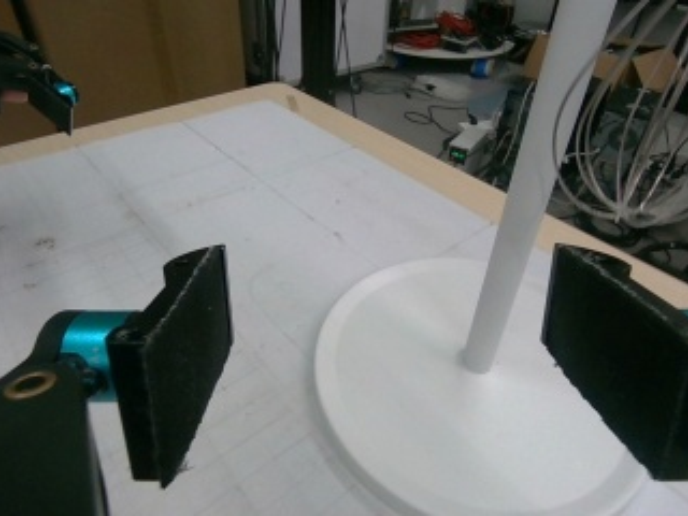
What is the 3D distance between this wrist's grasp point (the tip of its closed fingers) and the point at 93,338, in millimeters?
62

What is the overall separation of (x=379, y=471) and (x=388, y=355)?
0.250 ft

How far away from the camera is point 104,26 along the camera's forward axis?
1536mm

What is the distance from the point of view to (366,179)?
0.497m

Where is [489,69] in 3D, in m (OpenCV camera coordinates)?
(0.848, -1.100, 2.729)

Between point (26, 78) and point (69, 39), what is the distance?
1.487 metres

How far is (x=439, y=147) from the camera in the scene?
2.003 meters

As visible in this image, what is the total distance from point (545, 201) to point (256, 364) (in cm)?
19.9

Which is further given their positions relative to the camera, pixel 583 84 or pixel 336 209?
pixel 336 209

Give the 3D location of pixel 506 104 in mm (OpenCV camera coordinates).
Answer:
(560, -531, 1613)

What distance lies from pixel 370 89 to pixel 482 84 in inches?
25.12

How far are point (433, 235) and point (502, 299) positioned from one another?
6.87 inches

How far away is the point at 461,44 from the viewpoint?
2.670m

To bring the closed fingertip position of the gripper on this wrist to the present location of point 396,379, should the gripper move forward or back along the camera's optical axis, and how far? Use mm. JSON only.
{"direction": "forward", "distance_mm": 174}

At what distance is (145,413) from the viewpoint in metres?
0.067

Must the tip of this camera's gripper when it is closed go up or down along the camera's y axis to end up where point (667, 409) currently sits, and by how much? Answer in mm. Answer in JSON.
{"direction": "down", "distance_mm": 16}

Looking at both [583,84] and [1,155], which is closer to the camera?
[583,84]

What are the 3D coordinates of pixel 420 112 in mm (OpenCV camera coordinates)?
(373, -710, 2289)

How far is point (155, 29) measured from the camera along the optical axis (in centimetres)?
164.7

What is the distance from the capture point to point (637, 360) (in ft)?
0.251

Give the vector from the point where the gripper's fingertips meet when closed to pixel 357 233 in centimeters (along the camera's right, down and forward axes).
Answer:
(0.5, -2.9, 30.9)

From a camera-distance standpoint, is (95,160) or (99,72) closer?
(95,160)

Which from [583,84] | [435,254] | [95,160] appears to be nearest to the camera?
[583,84]

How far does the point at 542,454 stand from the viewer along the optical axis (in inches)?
9.82

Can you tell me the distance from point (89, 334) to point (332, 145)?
1.670 feet

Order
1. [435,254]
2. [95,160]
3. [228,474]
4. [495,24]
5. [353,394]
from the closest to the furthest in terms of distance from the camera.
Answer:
[228,474], [353,394], [435,254], [95,160], [495,24]

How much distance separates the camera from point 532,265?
1.291 ft
